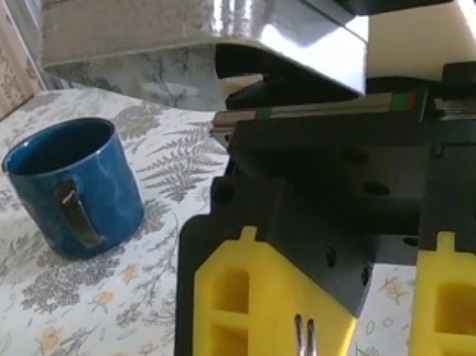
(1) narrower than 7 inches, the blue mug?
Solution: yes
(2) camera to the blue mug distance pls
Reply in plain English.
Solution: The camera is 16.8 inches from the blue mug.
